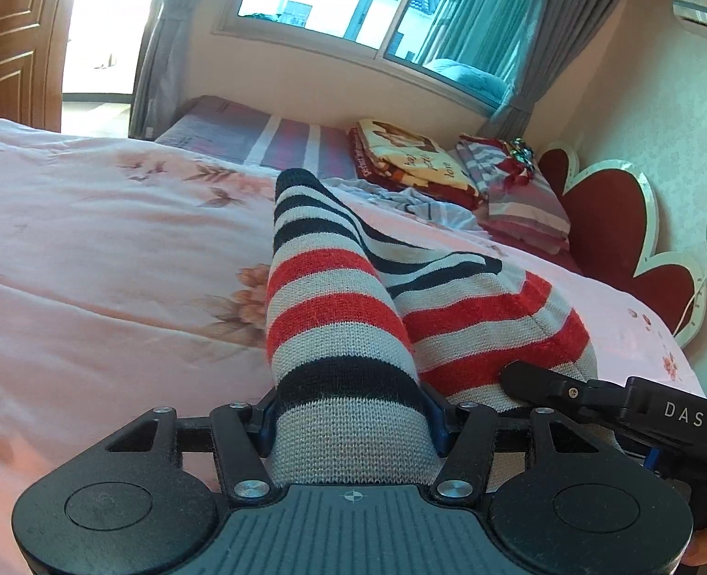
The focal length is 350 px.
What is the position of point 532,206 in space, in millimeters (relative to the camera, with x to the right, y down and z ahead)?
(754, -350, 1302)

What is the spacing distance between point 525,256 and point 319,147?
42.87 inches

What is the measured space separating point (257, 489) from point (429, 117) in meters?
1.965

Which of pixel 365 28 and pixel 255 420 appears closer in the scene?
pixel 255 420

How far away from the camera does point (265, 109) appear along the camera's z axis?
5.219ft

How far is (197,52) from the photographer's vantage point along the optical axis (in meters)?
1.326

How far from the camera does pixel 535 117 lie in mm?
1693

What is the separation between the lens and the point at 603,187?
136.7cm

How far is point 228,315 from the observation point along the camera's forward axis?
26.7 centimetres

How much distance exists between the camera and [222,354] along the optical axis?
240 millimetres

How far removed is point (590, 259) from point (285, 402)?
1771 mm

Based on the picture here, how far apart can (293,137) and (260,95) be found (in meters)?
0.413

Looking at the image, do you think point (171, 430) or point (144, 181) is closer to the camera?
point (171, 430)

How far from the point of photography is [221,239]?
1.072ft

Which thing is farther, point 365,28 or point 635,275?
point 365,28

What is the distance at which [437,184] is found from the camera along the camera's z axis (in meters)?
1.308

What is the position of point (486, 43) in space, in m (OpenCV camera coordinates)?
(1.136, -2.133, 2.290)

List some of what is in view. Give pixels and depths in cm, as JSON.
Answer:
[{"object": "folded printed blanket", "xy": [409, 161], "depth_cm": 129.2}, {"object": "pink floral bed", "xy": [99, 263], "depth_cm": 24.6}, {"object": "crumpled pale blue cloth", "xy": [400, 199], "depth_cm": 105.6}, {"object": "red heart-shaped headboard", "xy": [609, 226], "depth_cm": 132.6}]
